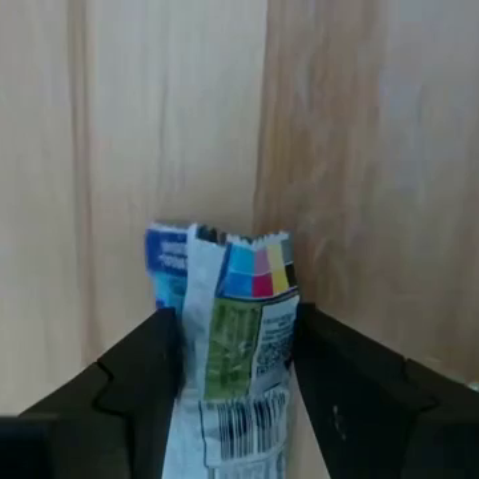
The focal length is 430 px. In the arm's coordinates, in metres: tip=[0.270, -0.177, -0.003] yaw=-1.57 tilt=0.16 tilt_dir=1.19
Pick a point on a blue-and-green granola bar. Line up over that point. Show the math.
Blue-and-green granola bar: at (225, 313)
Spot straight below the gripper: (231, 319)
Offset right in the picture ≈ 0.000 m
Offset up in the picture ≈ 0.008 m
Picture right, in the arm's axes = (cos(yaw), sin(yaw)) = (cos(-1.57), sin(-1.57)) = (0.001, -1.000)
Picture up, in the arm's axes = (-sin(yaw), cos(yaw)) = (1.000, 0.001)
Move = offset right * picture right + offset up * picture up = 0.000 * (0.001, -1.000) + 0.008 * (1.000, 0.001) = (0.008, 0.000) m
Target = tip + move = (0.270, -0.177) + (0.008, 0.000) = (0.278, -0.177) m
Distance to move = sqrt(0.008^2 + 0.000^2) = 0.008 m
Lined up before moving (within 0.02 m)? 0.008 < 0.02, so yes
